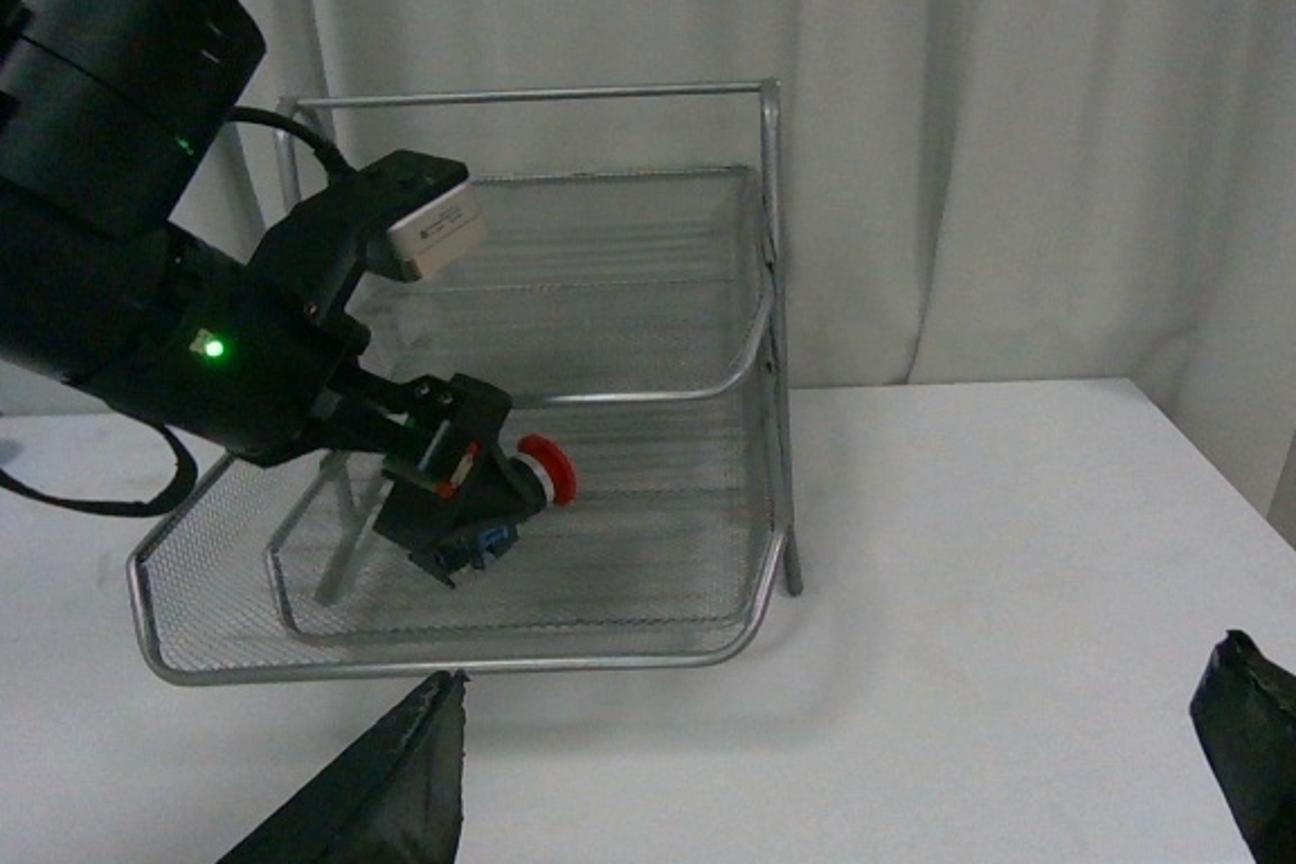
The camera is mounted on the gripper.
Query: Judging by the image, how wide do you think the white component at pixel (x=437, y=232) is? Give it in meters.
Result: 0.019 meters
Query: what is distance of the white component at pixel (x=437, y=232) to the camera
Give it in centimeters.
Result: 29.9 centimeters
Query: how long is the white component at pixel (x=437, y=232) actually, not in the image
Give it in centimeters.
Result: 3.4 centimeters
